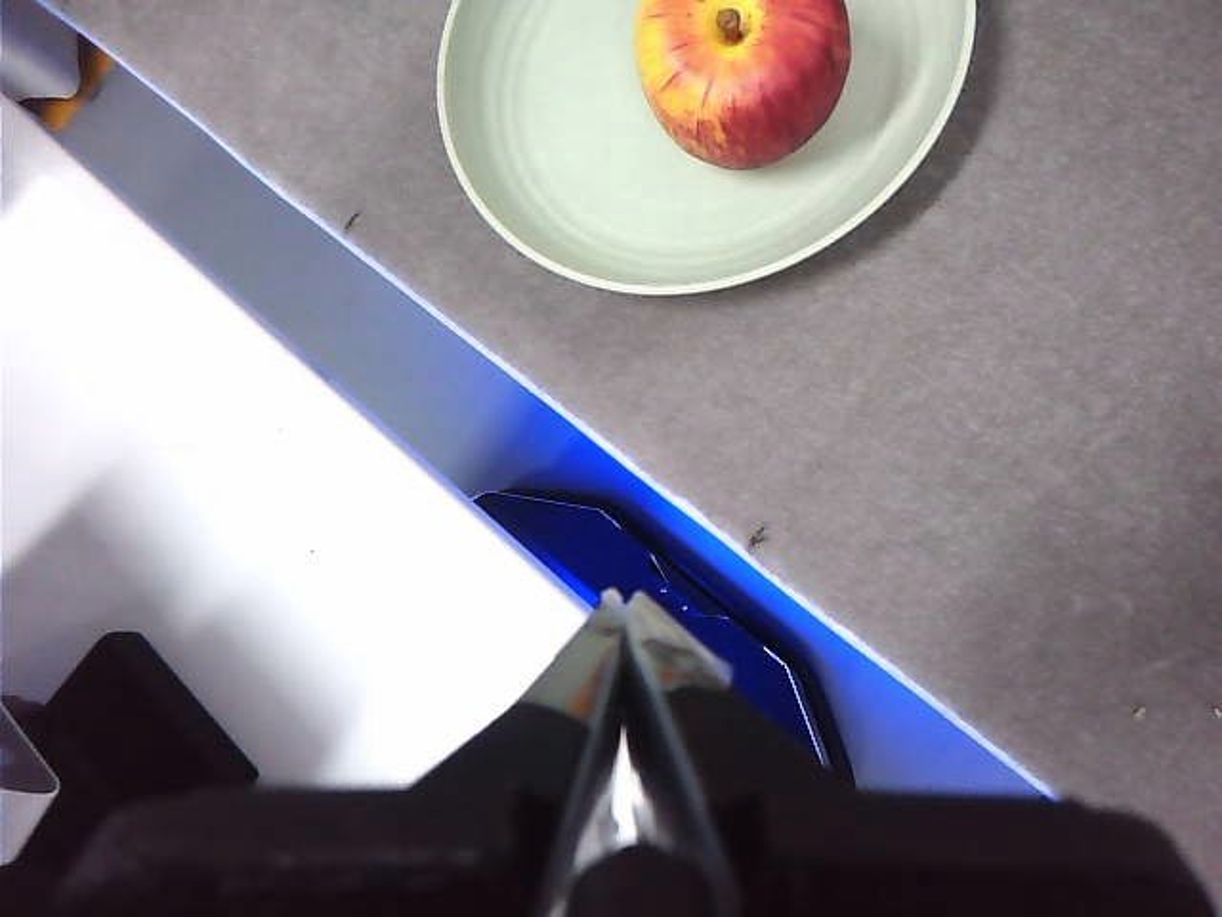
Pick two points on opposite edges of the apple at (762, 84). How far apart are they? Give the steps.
Actual size ≈ 6.5 cm
Endpoints: (642, 84), (842, 84)
Apparent size = 842 - 642 = 200 px
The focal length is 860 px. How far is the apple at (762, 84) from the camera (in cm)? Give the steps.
Distance = focal length * actual size / apparent size = 860 * 6.5 / 200 = 27.9 cm
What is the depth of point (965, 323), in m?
0.303
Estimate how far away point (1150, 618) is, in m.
0.271
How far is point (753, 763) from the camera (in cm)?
8.4
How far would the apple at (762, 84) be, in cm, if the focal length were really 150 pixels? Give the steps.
Distance = focal length * actual size / apparent size = 150 * 6.5 / 200 = 4.9 cm
